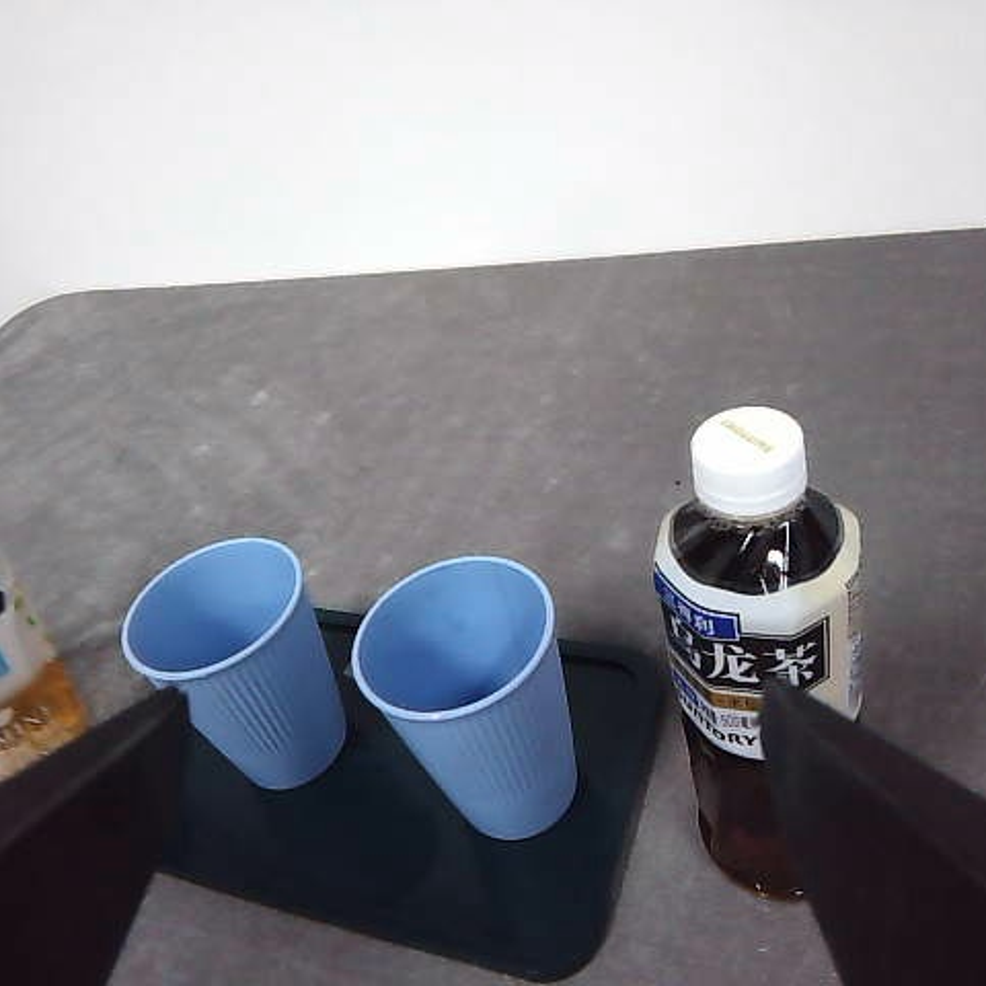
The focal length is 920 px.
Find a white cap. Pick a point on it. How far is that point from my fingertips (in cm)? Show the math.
Where the fingertips would meet: at (481, 711), depth ≈ 12.3 cm
White cap: at (748, 452), depth ≈ 25.3 cm
Forward = object depth − fingertip depth = 25.3 − 12.3 = 13.0 cm
Right of the fingertips ≈ 7.4 cm
Down from the fingertips ≈ -4.0 cm
Total distance = √(forward² + right² + down²) = √(13.0² + 7.4² + (-4.0)²) = 15.5 cm
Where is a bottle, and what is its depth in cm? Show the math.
Pixel: (756, 563)
Opposite edges: (671, 653), (860, 650)
Size in pixels = √((860 − 671)² + (653 − 650)²) = 189 px
Physical size ≈ 5.5 cm
Distance from the camera = focal length × physical size / size in pixels = 920 × 5.5 / 189 = 26.8 cm
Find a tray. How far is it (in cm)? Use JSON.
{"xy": [364, 851], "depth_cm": 41.8}
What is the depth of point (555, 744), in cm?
37.6
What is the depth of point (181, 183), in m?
0.87
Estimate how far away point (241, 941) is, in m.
0.40
